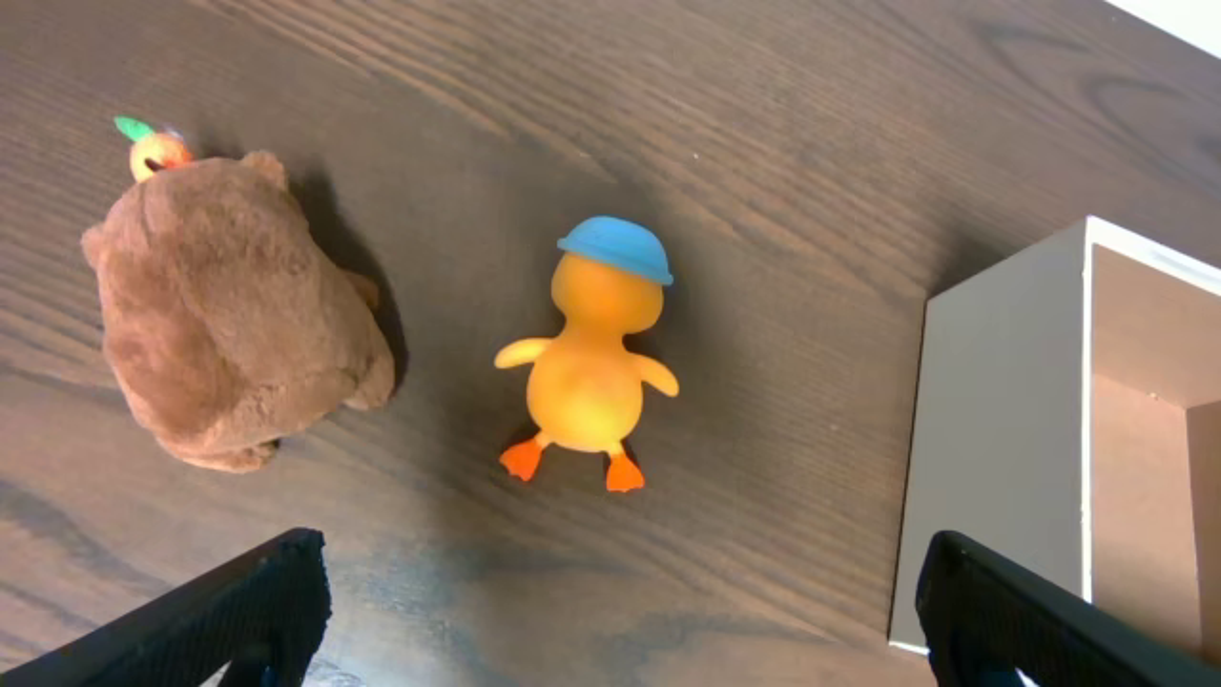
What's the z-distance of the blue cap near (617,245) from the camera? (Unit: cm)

Depth: 26.4 cm.

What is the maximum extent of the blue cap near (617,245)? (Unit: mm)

around 42 mm

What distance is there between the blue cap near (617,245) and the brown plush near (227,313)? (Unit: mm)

roughly 145 mm

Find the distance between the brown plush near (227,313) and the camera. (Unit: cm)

19.2 cm, roughly.

